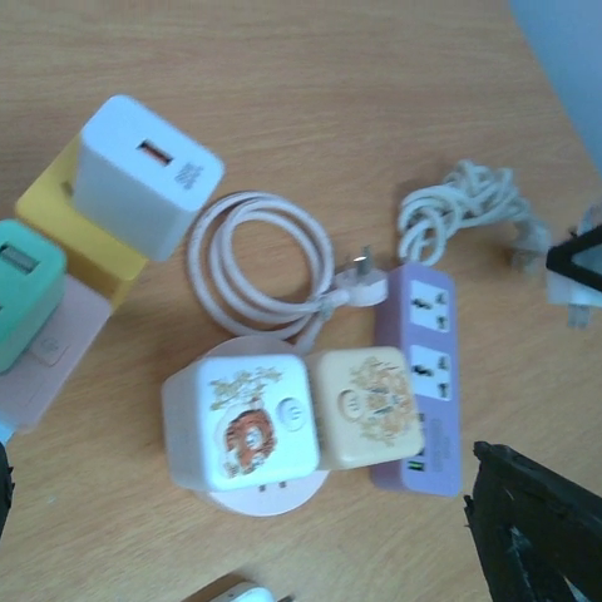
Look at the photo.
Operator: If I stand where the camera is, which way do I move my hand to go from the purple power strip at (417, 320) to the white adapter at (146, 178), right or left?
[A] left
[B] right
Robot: A
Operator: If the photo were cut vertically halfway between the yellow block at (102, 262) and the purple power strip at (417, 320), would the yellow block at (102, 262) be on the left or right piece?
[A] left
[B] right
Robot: A
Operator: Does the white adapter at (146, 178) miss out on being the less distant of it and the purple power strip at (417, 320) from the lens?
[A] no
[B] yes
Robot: A
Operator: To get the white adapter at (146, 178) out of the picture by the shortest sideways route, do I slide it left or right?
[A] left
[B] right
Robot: A
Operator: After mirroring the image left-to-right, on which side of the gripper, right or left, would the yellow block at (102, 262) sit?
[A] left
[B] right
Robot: B
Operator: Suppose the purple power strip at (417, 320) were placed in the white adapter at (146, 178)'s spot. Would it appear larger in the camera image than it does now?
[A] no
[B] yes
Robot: B
